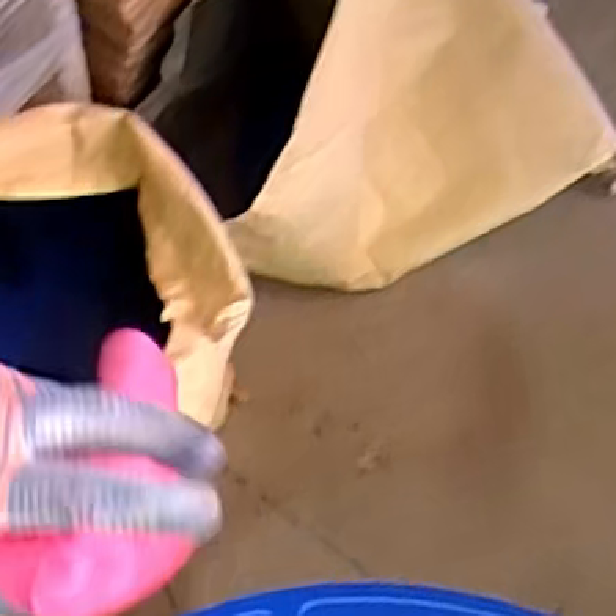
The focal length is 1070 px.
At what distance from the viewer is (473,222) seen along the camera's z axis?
4.520ft

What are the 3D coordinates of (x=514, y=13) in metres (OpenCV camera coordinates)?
(0.260, -0.373, 1.400)

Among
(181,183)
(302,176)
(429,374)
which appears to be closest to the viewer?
(181,183)

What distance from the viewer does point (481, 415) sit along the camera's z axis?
133.1 cm

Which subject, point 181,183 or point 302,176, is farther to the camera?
point 302,176

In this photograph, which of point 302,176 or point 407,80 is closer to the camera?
point 302,176

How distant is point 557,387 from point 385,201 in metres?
0.317

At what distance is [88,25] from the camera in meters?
1.124

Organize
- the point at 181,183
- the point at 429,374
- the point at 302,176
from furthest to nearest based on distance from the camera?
the point at 429,374 > the point at 302,176 > the point at 181,183

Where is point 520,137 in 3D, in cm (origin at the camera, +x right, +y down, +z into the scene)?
(26.4, -21.2, 137.5)

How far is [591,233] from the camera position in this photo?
1.403 meters

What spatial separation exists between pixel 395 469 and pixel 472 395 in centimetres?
13.4

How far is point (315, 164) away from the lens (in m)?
1.156

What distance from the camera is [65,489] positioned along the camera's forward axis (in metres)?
0.339

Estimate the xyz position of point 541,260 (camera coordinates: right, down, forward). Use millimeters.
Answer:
(290, -59, 1371)

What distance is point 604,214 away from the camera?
4.679 ft

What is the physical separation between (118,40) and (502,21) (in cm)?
52.9

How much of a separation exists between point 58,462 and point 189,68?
0.900 meters

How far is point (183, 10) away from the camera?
3.723ft

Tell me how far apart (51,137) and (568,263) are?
2.451 ft

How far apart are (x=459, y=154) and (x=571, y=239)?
0.578ft

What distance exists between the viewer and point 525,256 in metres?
1.371
